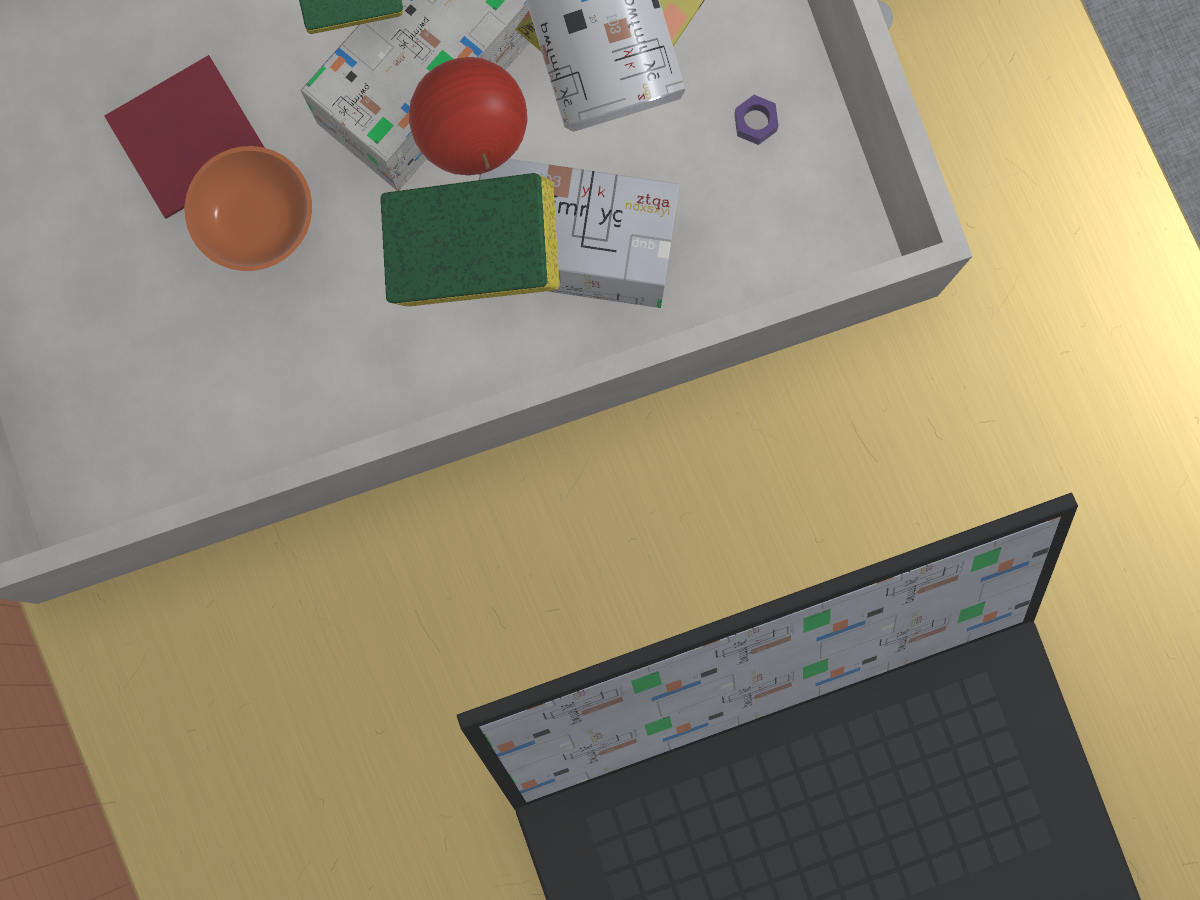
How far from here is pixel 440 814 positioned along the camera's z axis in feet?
4.023

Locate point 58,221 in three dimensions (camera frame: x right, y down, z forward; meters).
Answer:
(-0.346, -0.146, 1.267)

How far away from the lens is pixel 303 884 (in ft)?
4.006

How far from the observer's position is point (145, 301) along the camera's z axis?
4.136ft

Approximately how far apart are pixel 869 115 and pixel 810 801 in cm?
42.3

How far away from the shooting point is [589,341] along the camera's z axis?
1257mm

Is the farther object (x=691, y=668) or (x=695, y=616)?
(x=695, y=616)

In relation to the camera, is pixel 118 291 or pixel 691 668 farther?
pixel 118 291

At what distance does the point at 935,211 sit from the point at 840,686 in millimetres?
293

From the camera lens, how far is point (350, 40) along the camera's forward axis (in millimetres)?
1203

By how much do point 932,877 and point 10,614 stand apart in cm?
69.4

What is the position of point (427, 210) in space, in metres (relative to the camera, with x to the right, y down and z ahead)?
(-0.102, -0.141, 1.171)

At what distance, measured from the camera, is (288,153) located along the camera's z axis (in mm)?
1272

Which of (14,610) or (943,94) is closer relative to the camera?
(943,94)

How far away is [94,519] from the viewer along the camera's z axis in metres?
1.244

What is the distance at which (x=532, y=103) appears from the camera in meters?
1.275

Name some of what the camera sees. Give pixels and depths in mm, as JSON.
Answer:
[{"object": "laptop", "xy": [824, 745], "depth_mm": 1218}, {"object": "sponge", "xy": [470, 240], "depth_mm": 1161}]

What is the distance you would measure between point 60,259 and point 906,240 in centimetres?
53.6
